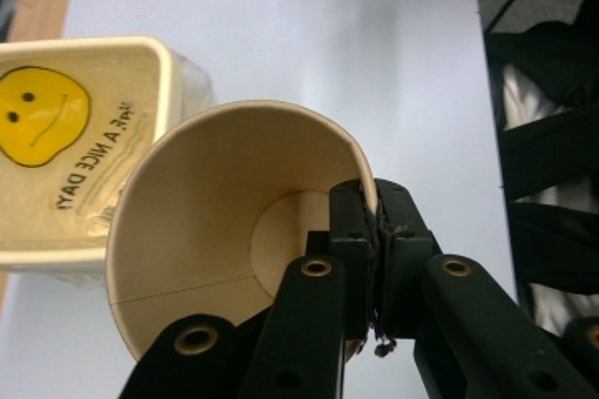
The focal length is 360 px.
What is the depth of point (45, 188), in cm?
31.7
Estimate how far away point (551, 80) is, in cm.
38.0
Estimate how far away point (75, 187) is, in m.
0.342
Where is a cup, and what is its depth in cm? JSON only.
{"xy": [223, 200], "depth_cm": 16.2}
